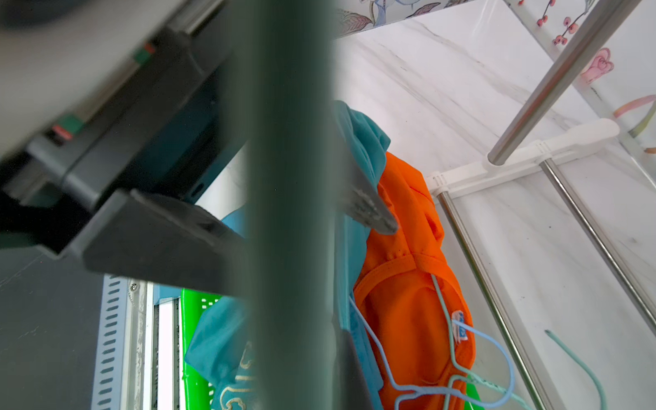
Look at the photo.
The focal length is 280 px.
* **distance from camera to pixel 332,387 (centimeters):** 7
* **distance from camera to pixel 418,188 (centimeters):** 34
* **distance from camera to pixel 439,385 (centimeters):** 26
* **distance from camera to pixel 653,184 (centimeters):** 40
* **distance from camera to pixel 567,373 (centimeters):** 34
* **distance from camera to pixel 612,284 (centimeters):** 36
